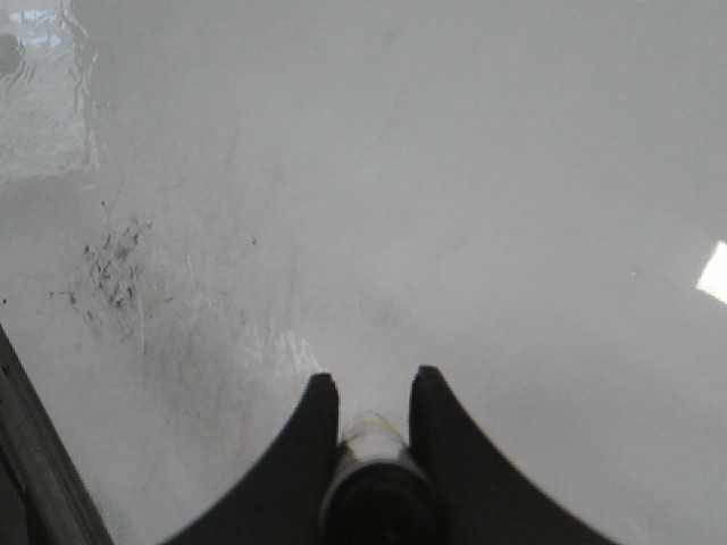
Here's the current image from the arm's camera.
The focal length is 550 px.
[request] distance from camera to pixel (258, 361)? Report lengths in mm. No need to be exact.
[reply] ~229 mm.
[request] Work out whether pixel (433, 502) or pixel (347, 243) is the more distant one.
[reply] Pixel (347, 243).
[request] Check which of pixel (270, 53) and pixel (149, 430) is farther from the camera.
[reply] Pixel (270, 53).
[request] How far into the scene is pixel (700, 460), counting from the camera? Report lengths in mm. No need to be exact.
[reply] ~161 mm.
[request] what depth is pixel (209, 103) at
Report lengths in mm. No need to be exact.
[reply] ~307 mm.
